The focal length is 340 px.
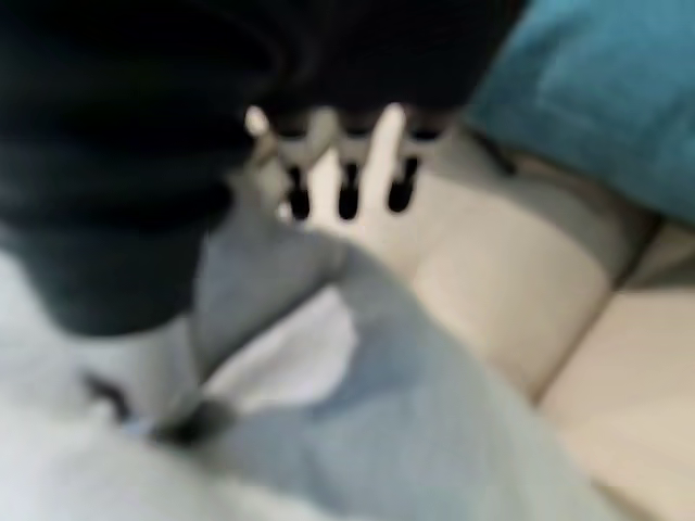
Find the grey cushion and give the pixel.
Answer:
(413, 413)

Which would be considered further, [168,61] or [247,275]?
[247,275]

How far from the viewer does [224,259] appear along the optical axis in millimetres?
102

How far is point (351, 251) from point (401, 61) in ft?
0.219

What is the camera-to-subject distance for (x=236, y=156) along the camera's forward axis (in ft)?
0.210

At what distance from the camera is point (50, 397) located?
0.086 meters

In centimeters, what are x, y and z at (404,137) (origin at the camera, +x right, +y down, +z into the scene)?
(2.2, -4.2, 10.2)

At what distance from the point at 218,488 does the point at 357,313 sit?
6.7 cm

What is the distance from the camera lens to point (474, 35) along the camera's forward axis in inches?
2.64

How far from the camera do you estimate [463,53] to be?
0.070m

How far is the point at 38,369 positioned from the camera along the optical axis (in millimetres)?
87

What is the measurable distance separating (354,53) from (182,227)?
49mm

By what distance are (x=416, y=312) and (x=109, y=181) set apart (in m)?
0.106

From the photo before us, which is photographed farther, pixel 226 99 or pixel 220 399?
pixel 220 399

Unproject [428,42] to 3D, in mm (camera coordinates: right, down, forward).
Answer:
(19, -46, 67)

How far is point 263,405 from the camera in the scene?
0.100 metres

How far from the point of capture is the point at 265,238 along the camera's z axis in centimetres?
10.3

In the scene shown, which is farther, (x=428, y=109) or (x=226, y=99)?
(x=428, y=109)
